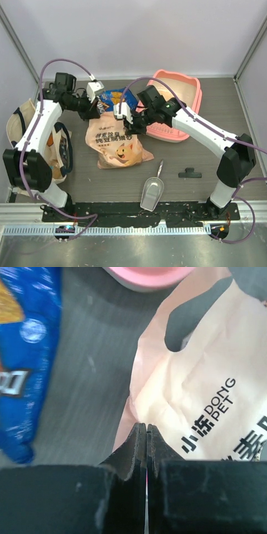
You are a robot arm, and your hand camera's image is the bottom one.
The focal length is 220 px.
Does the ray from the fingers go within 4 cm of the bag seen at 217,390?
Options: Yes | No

No

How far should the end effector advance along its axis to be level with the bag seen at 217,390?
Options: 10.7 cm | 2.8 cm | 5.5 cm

2.8 cm

